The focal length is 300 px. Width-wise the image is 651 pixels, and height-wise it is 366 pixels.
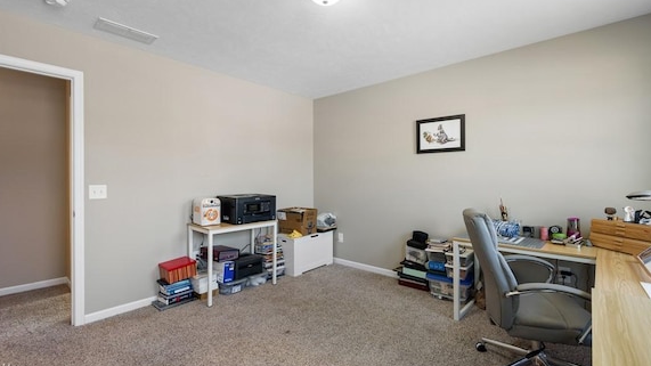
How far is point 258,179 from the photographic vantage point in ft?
12.5

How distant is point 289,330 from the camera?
2406 millimetres

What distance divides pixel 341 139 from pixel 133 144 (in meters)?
2.36

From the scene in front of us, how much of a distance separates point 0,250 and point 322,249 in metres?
3.31

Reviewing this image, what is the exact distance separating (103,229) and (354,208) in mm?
2632

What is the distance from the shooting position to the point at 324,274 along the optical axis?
3.69 metres

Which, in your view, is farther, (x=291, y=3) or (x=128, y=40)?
(x=128, y=40)

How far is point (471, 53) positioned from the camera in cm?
275

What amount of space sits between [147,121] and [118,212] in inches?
34.2

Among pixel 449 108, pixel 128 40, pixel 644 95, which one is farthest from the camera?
pixel 449 108

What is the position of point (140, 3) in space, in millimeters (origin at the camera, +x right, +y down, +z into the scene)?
(-1254, -1223, 2041)

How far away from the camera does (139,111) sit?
280 cm

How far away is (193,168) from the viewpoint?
126 inches

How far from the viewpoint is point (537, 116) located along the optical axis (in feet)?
8.34

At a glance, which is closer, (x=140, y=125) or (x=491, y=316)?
(x=491, y=316)

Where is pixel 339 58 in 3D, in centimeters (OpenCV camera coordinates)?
(14, -124, 291)

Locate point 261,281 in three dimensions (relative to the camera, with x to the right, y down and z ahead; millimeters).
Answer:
(-711, 1099, 3407)

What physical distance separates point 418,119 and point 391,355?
236 centimetres

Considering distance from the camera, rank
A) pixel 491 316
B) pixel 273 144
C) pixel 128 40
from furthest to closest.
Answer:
pixel 273 144 → pixel 128 40 → pixel 491 316

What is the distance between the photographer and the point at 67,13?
218cm

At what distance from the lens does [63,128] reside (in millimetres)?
3396

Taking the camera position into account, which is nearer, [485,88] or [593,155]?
[593,155]

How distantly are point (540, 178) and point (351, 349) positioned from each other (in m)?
2.15
